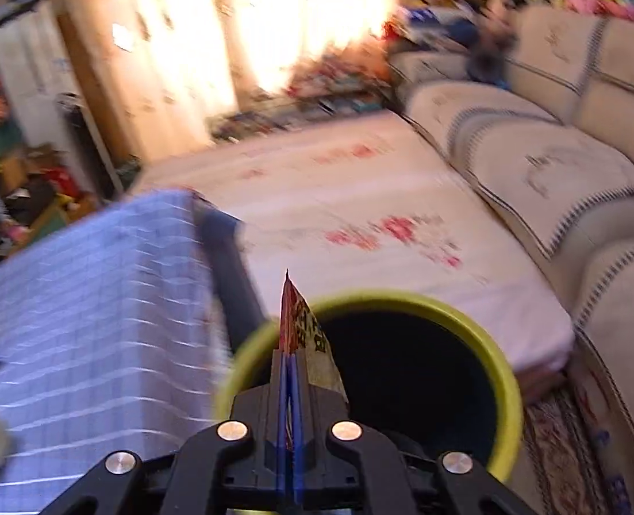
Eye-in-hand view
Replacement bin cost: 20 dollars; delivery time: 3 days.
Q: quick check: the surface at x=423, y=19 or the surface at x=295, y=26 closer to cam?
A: The surface at x=423, y=19.
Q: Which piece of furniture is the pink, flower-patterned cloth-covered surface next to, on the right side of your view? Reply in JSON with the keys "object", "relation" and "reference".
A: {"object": "pink floral-covered surface", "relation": "next to", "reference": "sofa"}
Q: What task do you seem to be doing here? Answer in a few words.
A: Dropping a wrapper into a bin
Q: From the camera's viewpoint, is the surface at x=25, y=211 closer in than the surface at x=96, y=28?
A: Yep.
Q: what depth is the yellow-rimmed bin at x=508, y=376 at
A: 0.8 ft.
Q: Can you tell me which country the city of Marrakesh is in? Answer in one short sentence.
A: Marrakesh is in Morocco.
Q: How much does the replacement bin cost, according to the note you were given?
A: The replacement bin costs 20 dollars.
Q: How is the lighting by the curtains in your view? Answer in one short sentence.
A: Bright light coming through the curtains leaves that area overexposed.
